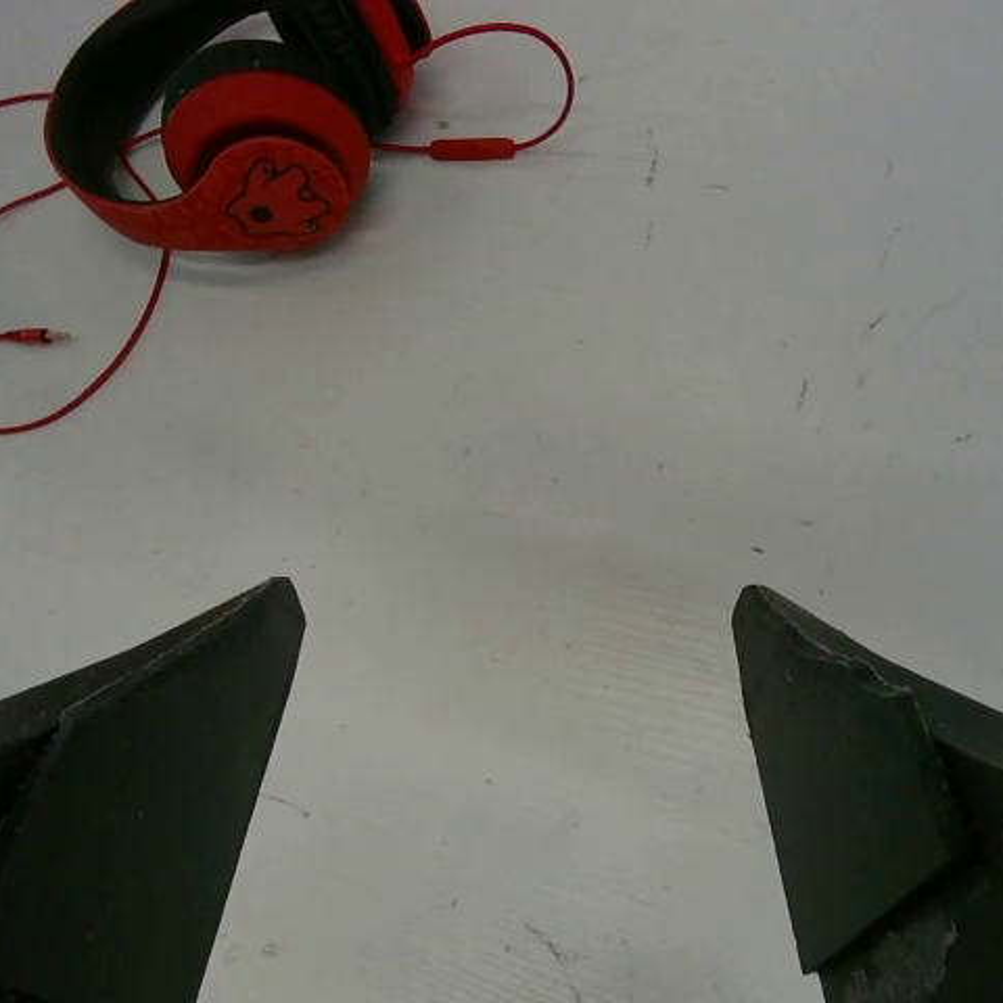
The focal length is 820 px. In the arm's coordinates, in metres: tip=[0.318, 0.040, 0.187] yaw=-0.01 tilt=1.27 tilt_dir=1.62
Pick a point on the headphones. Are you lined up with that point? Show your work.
Headphones: at (247, 147)
Going straight down, the gripper lands at: (609, 724)
Error right in the image ≈ -0.135 m
Error up in the image ≈ 0.221 m
Image right, in the arm's axes = (cos(yaw), sin(yaw)) = (cos(-0.01), sin(-0.01)) = (1.000, -0.010)
Image up, in the arm's axes = (-sin(yaw), cos(yaw)) = (0.010, 1.000)
Move = error right × image right + error up × image up = -0.135 × (1.000, -0.010) + 0.221 × (0.010, 1.000) = (-0.133, 0.222) m
New position = tip + move = (0.318, 0.040) + (-0.133, 0.222) = (0.185, 0.262) m
Length of the move = √((-0.133)² + 0.222²) = 0.259 m
Lined up (within 0.02 m)? 0.259 ≥ 0.02, so no
